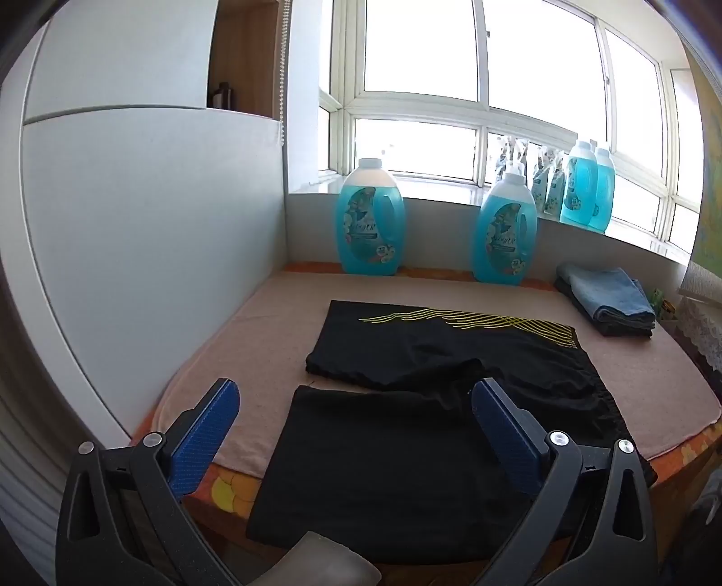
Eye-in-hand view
Question: camera to the spot at pixel <299, 298> distance pls
Answer in metres.
Answer: 0.55 meters.

Question: camera to the spot at pixel <406, 232> distance pls
Answer in metres.
Answer: 0.68 meters.

Question: camera to the spot at pixel <164, 192> distance pls
Answer in metres.
Answer: 0.28 meters.

